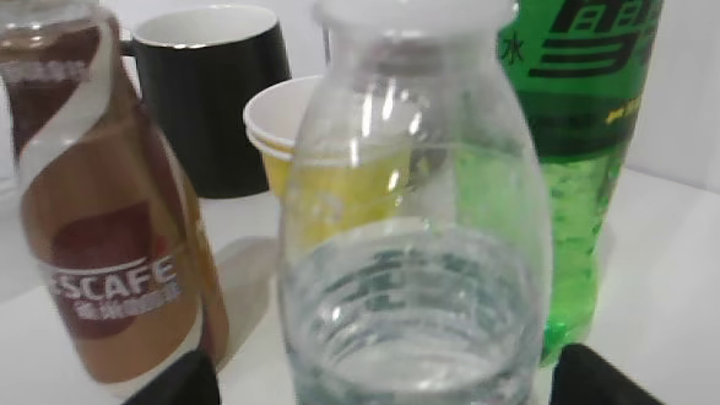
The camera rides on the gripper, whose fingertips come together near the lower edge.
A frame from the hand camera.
1. What planar move lines the claw up with the green soda bottle, no forward motion? A rough figure will do. Reply in plain English.
To point right at the green soda bottle, I need to shift 5 centimetres to the right and 6 centimetres up.
2. How far past the fingertips, in the pointing direction, is the green soda bottle? A rough figure will do. Reply in plain English.
In the gripper's forward direction, the gap from the tips to the green soda bottle measures 7 centimetres.
